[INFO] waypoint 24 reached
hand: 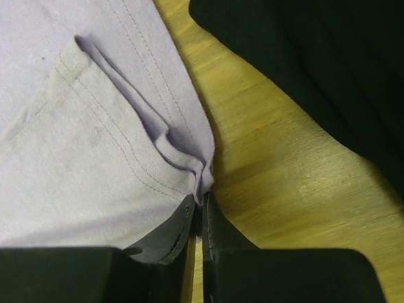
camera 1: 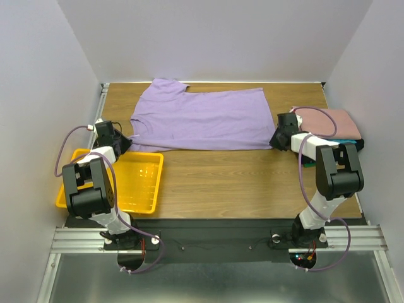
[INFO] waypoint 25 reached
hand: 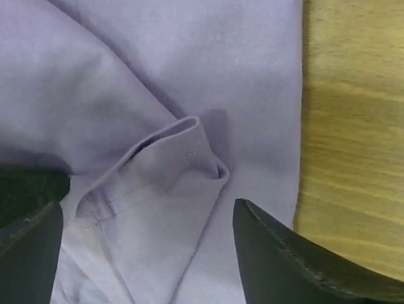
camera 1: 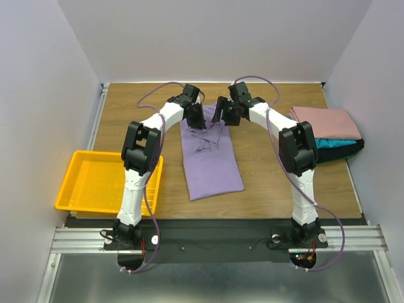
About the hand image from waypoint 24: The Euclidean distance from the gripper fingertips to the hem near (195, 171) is 1.7 centimetres.
